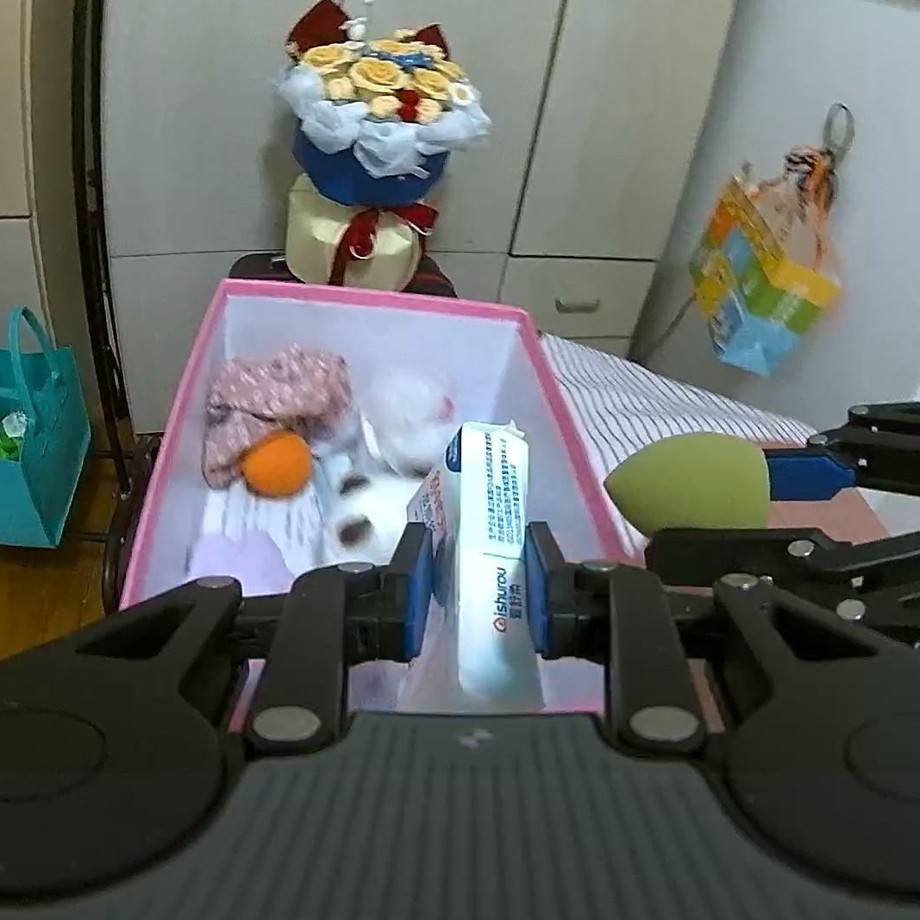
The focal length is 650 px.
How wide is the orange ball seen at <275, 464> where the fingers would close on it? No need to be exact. roughly 5 centimeters
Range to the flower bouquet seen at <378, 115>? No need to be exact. roughly 68 centimeters
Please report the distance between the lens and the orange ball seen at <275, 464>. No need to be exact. roughly 37 centimeters
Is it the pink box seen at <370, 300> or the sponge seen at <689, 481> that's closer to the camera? the sponge
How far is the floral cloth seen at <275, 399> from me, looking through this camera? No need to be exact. roughly 37 centimeters
